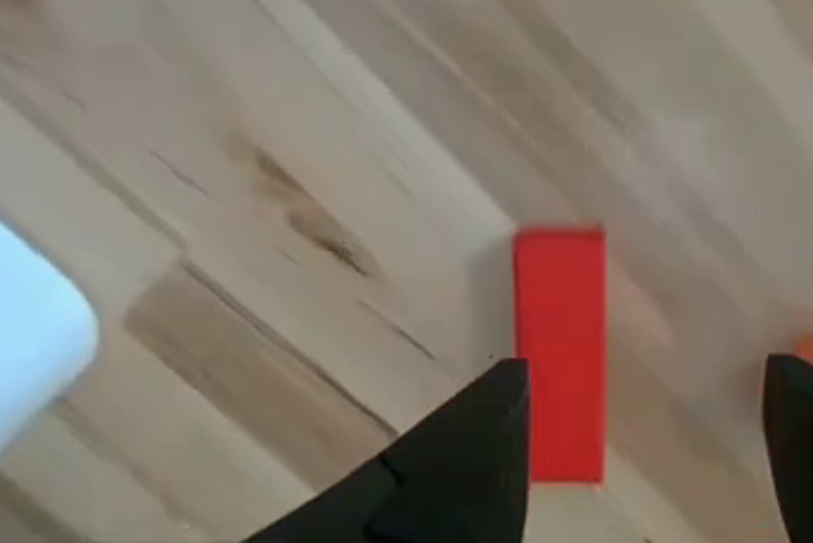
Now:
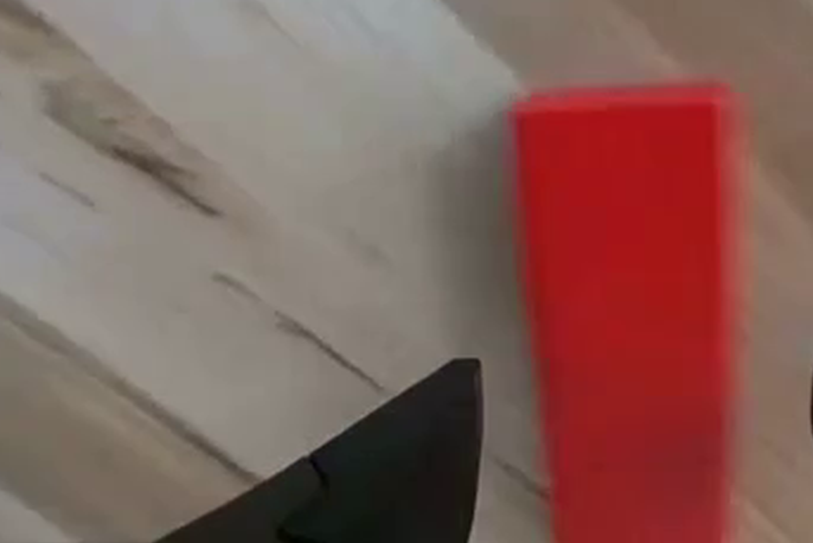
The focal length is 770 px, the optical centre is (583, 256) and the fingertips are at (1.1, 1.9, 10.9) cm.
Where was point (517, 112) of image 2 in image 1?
[516, 241]
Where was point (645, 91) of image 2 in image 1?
[570, 231]
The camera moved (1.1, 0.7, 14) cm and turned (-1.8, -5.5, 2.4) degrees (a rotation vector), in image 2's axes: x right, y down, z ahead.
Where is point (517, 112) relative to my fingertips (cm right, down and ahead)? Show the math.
Match in image 1: (516, 241)
Lens distortion: small
With the camera's turn undone = (516, 241) rotated by (1.8, 5.5, -2.4) degrees = (589, 218)
Parallax in y = 218 − 112 = 106 px
Pixels from centre = 218 − 256 = -38 px
Depth = (focal length × move down − pixels from centre × move ahead) / parallax = (770 × 0.7 − (-38) × 14) / 106 = (539 − (-532)) / 106 = 1071 / 106 = 10.1 cm
Right of the camera = (x − centre x) × depth / focal length = (517 − 583) × 10.1 / 770 = -0.9 cm
Down from the camera = (y − centre y) × depth / focal length = (112 − 256) × 10.1 / 770 = -1.9 cm
Offset = (right, down, depth) − fingertips = (-0.9, -1.9, 10.1) − (1.1, 1.9, 10.9) = (-2.0, -3.8, -0.8) cm
If I closed now, would that point be between the fingertips? no
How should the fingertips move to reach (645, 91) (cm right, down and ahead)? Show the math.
Match in image 1: (570, 231)
Lens distortion: small
With the camera's turn undone = (570, 231) rotated by (1.8, 5.5, -2.4) degrees = (643, 206)
Parallax in y = 206 − 91 = 115 px
Pixels from centre = 206 − 256 = -50 px
Depth = (focal length × move down − pixels from centre × move ahead) / parallax = (770 × 0.7 − (-50) × 14) / 115 = (539 − (-700)) / 115 = 1239 / 115 = 10.8 cm
Right of the camera = (x − centre x) × depth / focal length = (645 − 583) × 10.8 / 770 = 0.9 cm
Down from the camera = (y − centre y) × depth / focal length = (91 − 256) × 10.8 / 770 = -2.3 cm
Offset = (right, down, depth) − fingertips = (0.9, -2.3, 10.8) − (1.1, 1.9, 10.9) = (-0.2, -4.2, -0.1) cm
If I closed now, would that point be between the fingertips? no
